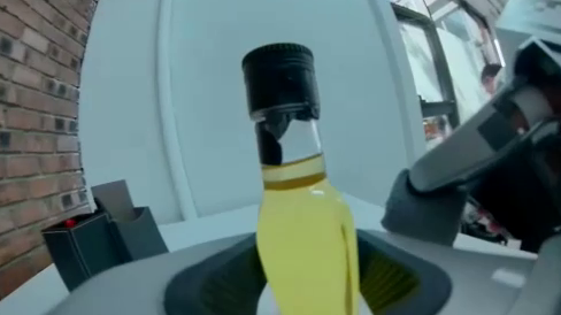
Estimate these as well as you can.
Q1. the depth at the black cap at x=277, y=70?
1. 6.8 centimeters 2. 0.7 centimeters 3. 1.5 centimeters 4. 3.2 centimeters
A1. 1

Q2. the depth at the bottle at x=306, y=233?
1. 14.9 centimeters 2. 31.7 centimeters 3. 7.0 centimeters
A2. 3

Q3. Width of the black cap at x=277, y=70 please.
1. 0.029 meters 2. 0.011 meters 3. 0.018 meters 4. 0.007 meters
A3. 1

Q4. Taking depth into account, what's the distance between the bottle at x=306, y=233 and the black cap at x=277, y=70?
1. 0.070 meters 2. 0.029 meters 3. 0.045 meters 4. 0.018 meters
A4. 1

